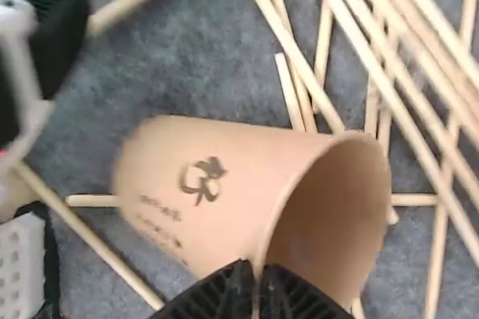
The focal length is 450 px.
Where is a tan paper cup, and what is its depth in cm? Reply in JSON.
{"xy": [220, 193], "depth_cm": 15.9}
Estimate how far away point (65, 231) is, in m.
0.245
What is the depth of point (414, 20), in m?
0.206
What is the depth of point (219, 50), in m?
0.220
